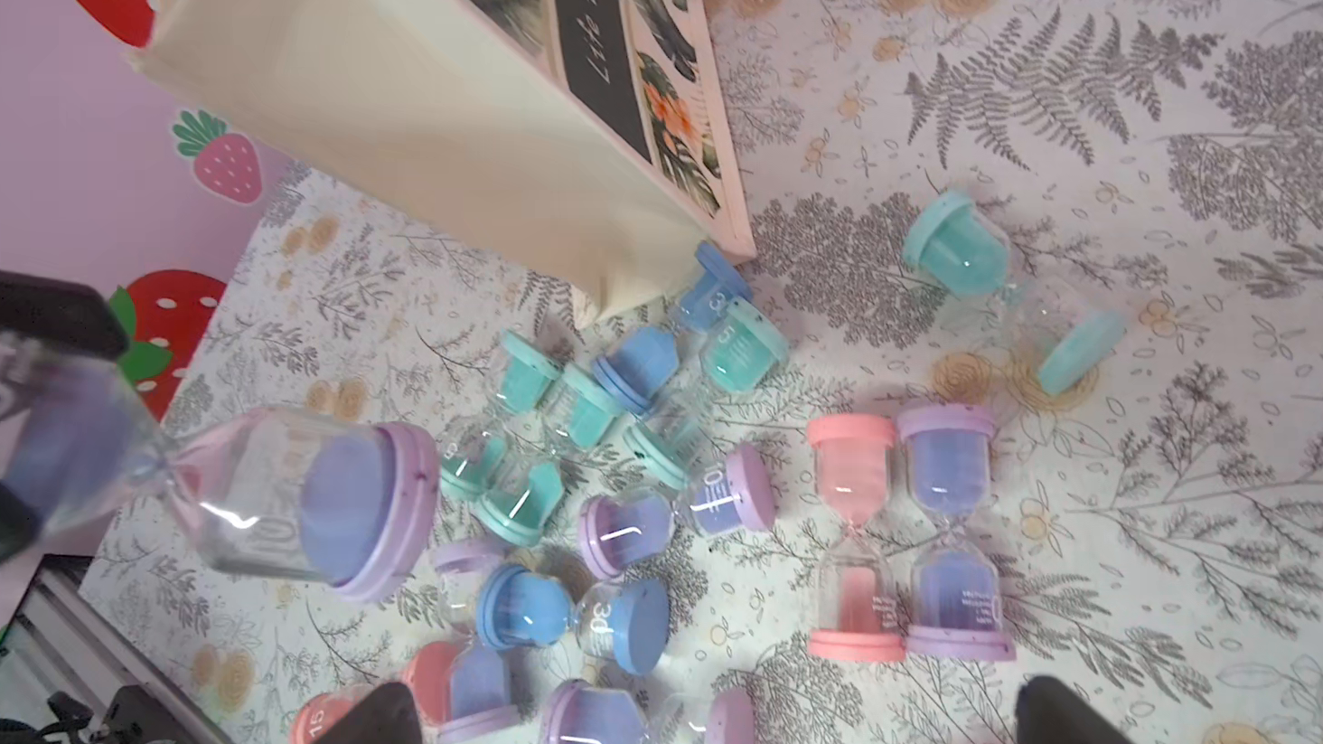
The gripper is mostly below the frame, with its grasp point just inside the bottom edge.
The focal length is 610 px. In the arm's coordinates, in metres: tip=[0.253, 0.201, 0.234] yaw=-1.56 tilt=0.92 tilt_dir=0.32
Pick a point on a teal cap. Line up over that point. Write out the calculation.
Teal cap: pixel (1082, 349)
Where the gripper would land: (890, 672)
Error right in the image ≈ 0.098 m
Error up in the image ≈ 0.123 m
Image right, in the arm's axes = (cos(yaw), sin(yaw)) = (cos(-1.56), sin(-1.56)) = (0.011, -1.000)
Image up, in the arm's axes = (-sin(yaw), cos(yaw)) = (1.000, 0.011)
Move = error right * image right + error up * image up = 0.098 * (0.011, -1.000) + 0.123 * (1.000, 0.011) = (0.124, -0.097) m
Target = tip + move = (0.253, 0.201) + (0.124, -0.097) = (0.377, 0.104) m
Length of the move = sqrt(0.124^2 + (-0.097)^2) = 0.157 m
Already lined up (within 0.02 m)? 0.157 >= 0.02, so no
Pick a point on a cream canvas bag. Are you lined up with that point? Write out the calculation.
Cream canvas bag: pixel (431, 10)
Where the gripper would land: (890, 672)
Error right in the image ≈ -0.122 m
Error up in the image ≈ 0.213 m
Image right, in the arm's axes = (cos(yaw), sin(yaw)) = (cos(-1.56), sin(-1.56)) = (0.011, -1.000)
Image up, in the arm's axes = (-sin(yaw), cos(yaw)) = (1.000, 0.011)
Move = error right * image right + error up * image up = -0.122 * (0.011, -1.000) + 0.213 * (1.000, 0.011) = (0.212, 0.124) m
Target = tip + move = (0.253, 0.201) + (0.212, 0.124) = (0.465, 0.325) m
Length of the move = sqrt(0.212^2 + 0.124^2) = 0.246 m
Lined up (within 0.02 m)? 0.246 >= 0.02, so no
